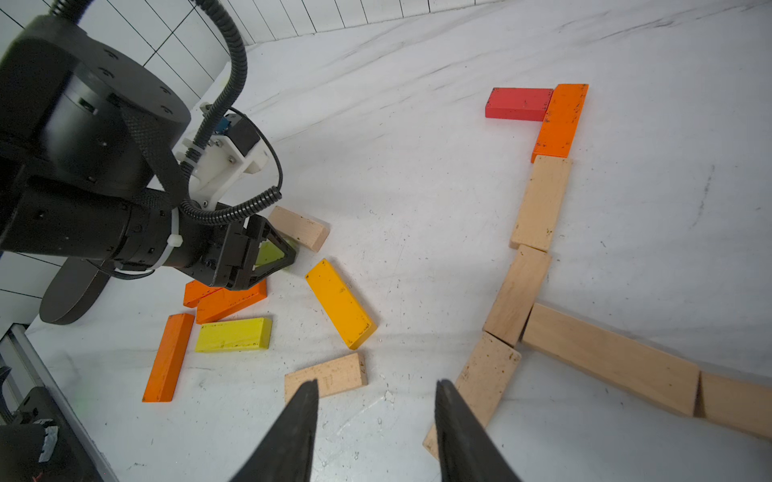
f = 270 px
To bring the tool in line with the lowest wood block @ column 647, row 372, nudge it right.
Viewed through the wrist-mounted camera, the red block @ column 521, row 104 is displaced vertically from the gripper's boresight by 8.1 cm up.
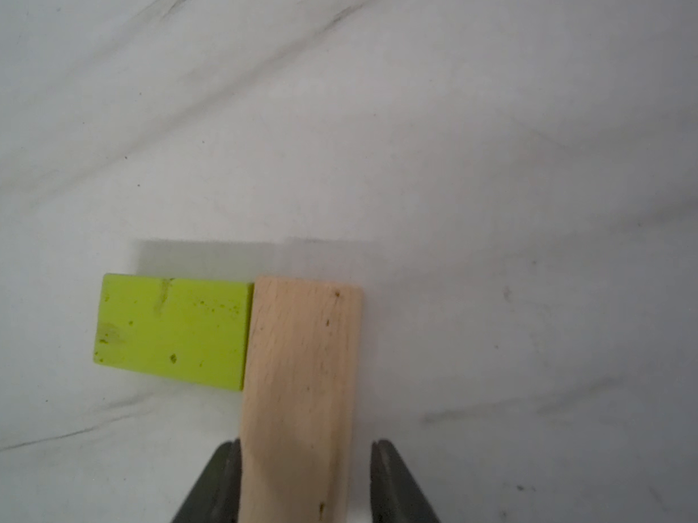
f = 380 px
Viewed through the wrist-mounted camera, the natural wood block @ column 305, row 314 is displaced vertically from the gripper's boresight by 3.1 cm up.
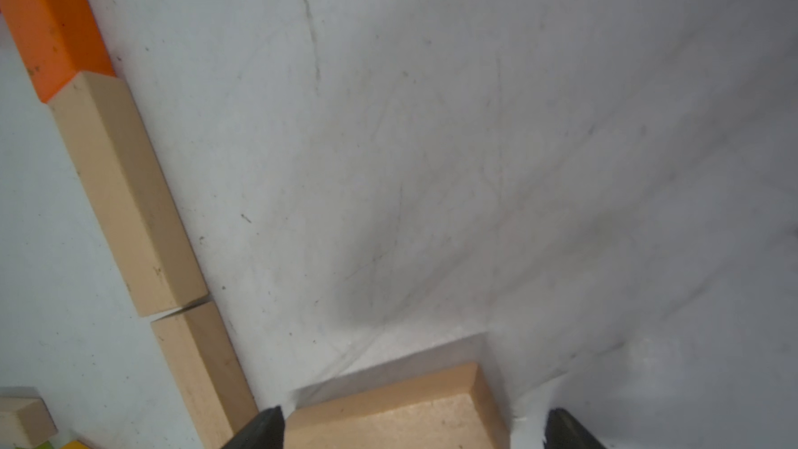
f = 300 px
Viewed through the wrist-mounted camera, the natural wood block @ column 418, row 431 is displaced vertically from the gripper's boresight by 0.4 cm down.
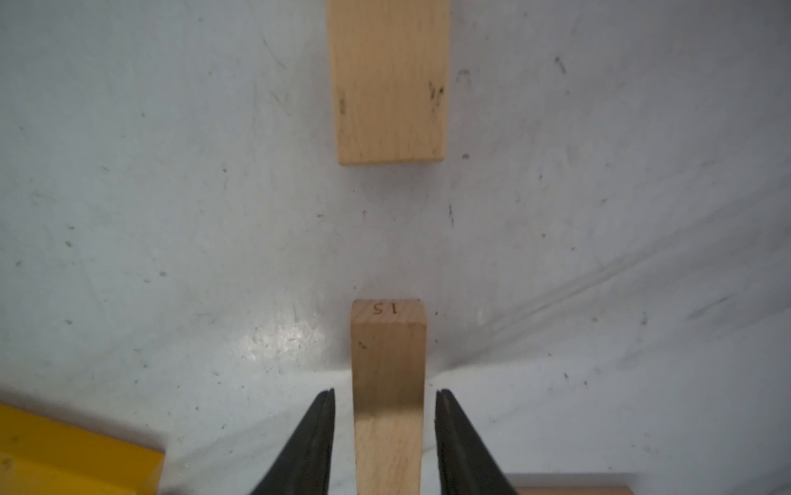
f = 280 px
Viewed through the wrist-mounted camera, the natural wood block @ column 388, row 36 is displaced vertically from the gripper's boresight by 10.1 cm up.
